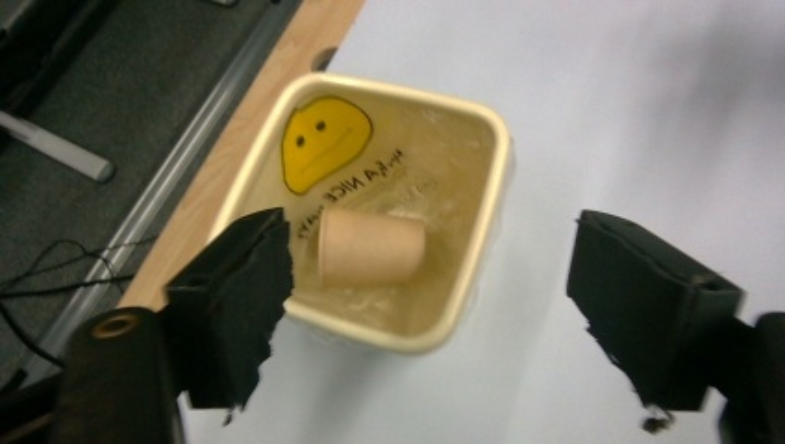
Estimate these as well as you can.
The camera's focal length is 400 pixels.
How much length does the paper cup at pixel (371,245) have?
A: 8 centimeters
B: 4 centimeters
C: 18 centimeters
A
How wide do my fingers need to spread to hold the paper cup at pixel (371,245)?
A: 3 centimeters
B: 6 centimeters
B
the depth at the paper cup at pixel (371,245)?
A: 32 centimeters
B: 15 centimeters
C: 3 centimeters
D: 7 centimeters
A
